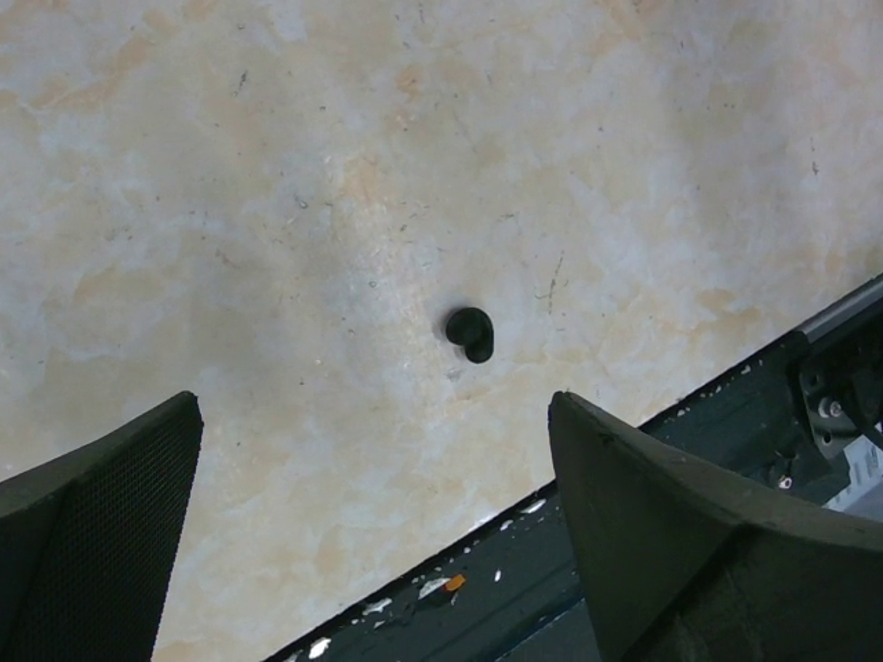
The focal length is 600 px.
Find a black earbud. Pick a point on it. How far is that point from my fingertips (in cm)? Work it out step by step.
Where the fingertips would meet: at (375, 408), depth ~ 14.9 cm
Black earbud: at (471, 333), depth ~ 27.2 cm
Forward = object depth - fingertip depth = 27.2 - 14.9 = 12.3 cm
Right of the fingertips ~ 4.4 cm
Down from the fingertips ~ -1.8 cm
Total distance = sqrt(forward**2 + right**2 + down**2) = sqrt(12.3**2 + 4.4**2 + (-1.8)**2) = 13.2 cm
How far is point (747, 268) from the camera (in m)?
0.34
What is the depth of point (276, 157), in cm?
24.4
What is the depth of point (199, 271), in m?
0.24
